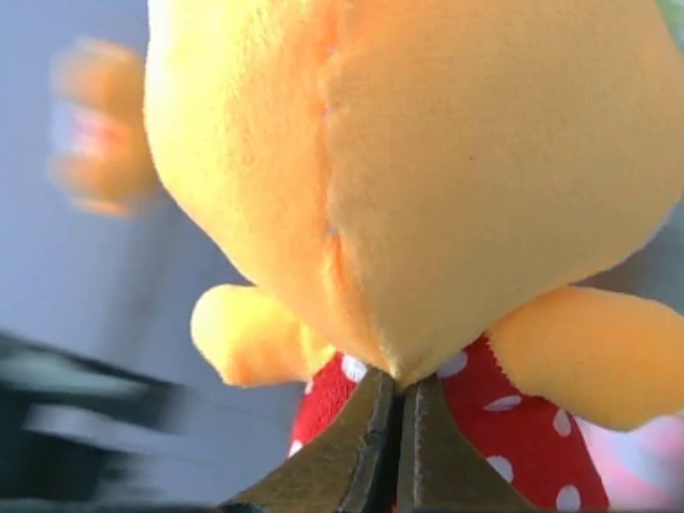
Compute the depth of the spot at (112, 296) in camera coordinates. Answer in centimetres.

74.2cm

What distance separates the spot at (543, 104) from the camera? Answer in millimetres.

110mm

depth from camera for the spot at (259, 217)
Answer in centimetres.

12.3cm

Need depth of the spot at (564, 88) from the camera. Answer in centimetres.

11.0cm

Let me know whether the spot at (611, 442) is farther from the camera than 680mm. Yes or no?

no

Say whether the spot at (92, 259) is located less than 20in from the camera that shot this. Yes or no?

no

